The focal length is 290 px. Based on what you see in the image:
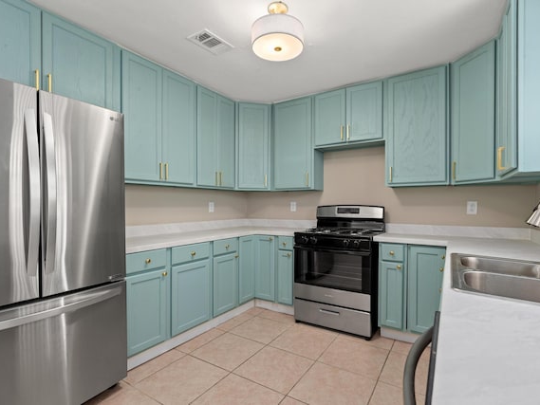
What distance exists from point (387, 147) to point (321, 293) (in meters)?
1.59

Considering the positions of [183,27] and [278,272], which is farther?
[278,272]

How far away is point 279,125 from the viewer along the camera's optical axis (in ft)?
11.5

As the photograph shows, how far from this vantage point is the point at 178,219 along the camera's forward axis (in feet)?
10.3

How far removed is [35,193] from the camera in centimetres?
146

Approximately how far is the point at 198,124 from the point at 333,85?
148cm

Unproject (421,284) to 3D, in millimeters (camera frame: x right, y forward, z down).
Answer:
(1308, 2424, 702)

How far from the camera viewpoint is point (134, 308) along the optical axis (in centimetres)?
211

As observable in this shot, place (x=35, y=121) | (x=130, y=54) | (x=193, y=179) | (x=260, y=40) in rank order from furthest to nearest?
(x=193, y=179)
(x=130, y=54)
(x=260, y=40)
(x=35, y=121)

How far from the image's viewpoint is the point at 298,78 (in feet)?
9.26

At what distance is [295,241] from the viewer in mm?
2997

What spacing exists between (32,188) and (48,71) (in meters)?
0.88

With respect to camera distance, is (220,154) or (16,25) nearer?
(16,25)

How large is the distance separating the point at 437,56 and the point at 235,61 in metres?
1.72

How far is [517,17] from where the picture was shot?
143cm

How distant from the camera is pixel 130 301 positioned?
2.08m

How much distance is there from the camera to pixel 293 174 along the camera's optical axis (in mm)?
3440

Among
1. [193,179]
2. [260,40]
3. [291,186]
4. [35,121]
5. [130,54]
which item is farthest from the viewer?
[291,186]

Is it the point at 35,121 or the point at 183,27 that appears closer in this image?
the point at 35,121

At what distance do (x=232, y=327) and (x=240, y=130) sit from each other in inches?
87.6

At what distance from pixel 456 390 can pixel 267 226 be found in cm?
351

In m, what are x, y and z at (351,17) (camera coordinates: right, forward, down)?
(0.54, 1.88, -1.23)

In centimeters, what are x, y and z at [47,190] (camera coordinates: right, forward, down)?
(-114, 151, -6)
